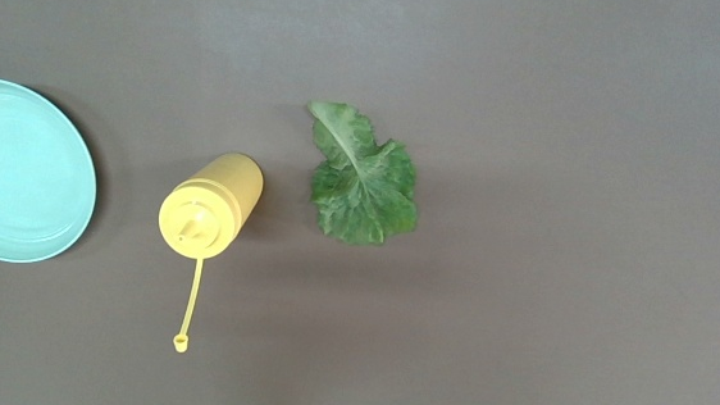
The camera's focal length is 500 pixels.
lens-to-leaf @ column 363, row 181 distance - 54 cm.
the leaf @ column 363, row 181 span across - 11 cm.
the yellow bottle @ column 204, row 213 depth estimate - 39 cm.
